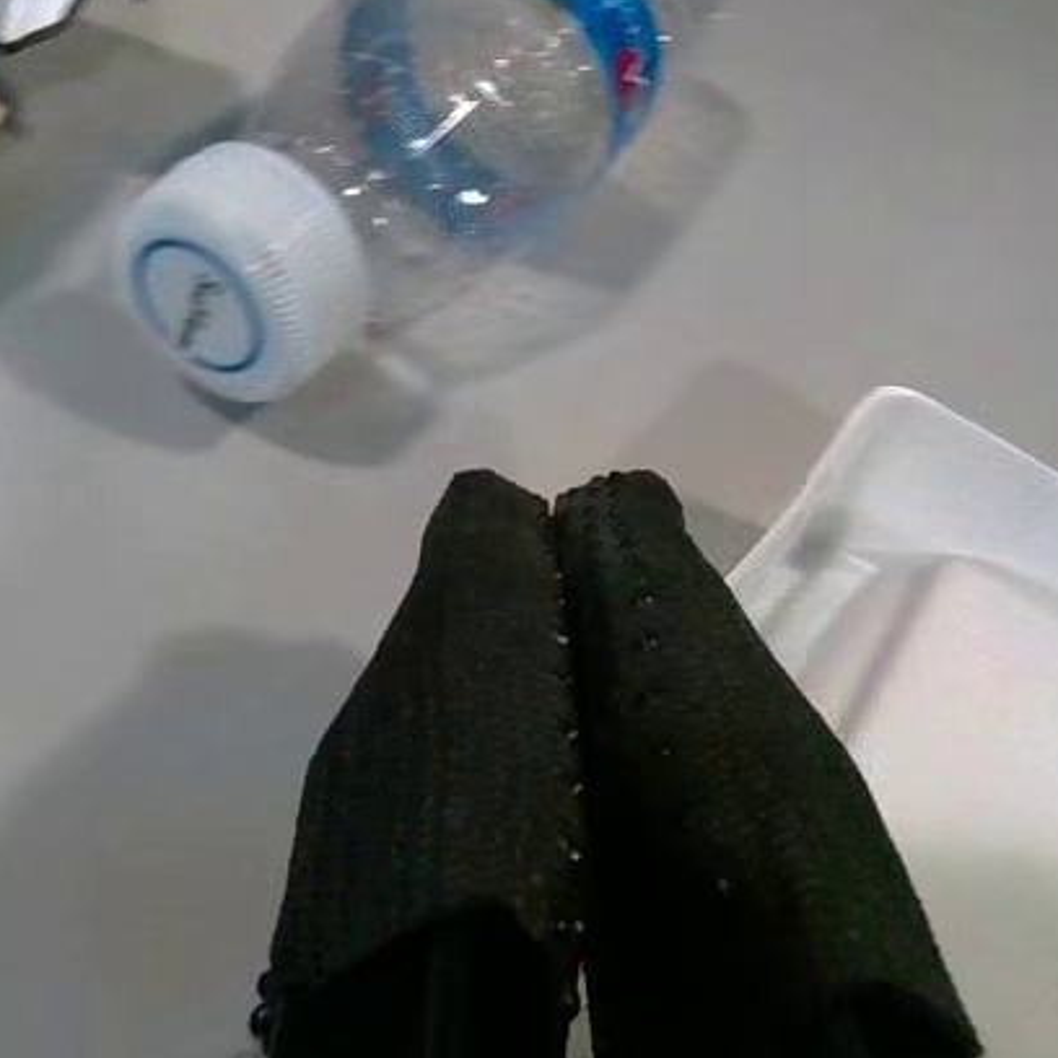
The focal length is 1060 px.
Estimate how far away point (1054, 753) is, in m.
0.156
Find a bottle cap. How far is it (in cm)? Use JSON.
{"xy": [247, 281], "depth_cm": 13.6}
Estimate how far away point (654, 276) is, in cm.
21.2
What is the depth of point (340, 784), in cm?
6.3
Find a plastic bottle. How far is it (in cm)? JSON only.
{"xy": [478, 79], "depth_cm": 16.1}
